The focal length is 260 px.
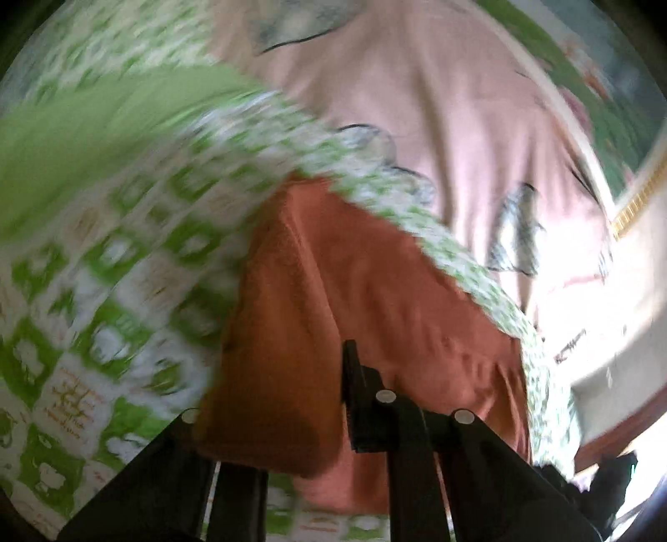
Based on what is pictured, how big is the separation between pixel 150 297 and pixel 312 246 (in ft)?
0.46

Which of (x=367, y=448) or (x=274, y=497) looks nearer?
(x=367, y=448)

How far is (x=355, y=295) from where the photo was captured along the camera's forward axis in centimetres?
22.0

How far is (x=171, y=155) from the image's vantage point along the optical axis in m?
0.19

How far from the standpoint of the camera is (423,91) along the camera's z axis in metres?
0.28

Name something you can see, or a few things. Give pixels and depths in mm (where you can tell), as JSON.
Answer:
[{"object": "garment", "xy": [375, 300], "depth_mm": 229}, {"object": "quilt", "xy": [84, 124]}]

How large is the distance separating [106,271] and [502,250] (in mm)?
585

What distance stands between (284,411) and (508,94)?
1.591ft

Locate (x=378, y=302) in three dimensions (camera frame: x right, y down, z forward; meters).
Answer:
(0.046, 0.020, 0.230)

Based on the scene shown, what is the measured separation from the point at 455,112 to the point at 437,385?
36.6cm

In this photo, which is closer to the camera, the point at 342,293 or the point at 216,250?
the point at 216,250

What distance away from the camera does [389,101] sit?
1.018 feet

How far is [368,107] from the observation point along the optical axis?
0.33 metres

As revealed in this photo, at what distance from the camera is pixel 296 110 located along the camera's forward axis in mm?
339

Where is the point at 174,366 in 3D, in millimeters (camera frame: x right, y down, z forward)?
(-88, 50, 123)

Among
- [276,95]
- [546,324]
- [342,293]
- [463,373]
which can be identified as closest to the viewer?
[342,293]

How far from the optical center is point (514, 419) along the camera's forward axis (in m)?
0.25

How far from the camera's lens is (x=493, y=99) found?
26.2cm
